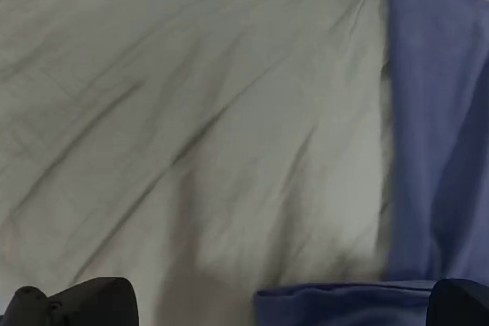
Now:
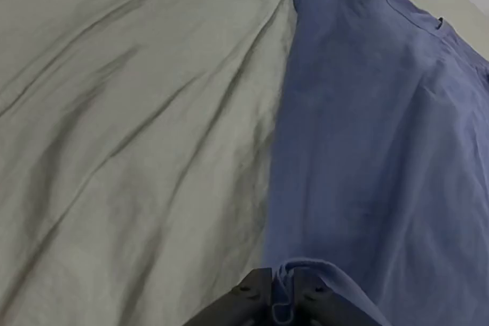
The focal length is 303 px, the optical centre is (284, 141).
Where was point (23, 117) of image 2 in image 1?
[193, 42]
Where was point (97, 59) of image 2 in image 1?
[245, 10]
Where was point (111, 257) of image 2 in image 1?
[277, 134]
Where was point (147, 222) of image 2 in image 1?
[303, 113]
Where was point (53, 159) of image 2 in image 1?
[224, 68]
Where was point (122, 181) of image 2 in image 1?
[281, 86]
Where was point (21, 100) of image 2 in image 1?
[188, 31]
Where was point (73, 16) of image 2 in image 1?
out of view
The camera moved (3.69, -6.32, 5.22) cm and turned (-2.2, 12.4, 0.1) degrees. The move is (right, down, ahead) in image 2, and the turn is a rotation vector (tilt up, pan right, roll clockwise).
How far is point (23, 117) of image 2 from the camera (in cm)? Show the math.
In image 1: (193, 42)
Lens distortion: too large to triangulate
Estimated depth ≈ 12.4 cm
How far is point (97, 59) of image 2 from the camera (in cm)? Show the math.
In image 1: (245, 10)
Lens distortion: too large to triangulate
Estimated depth ≈ 16.3 cm
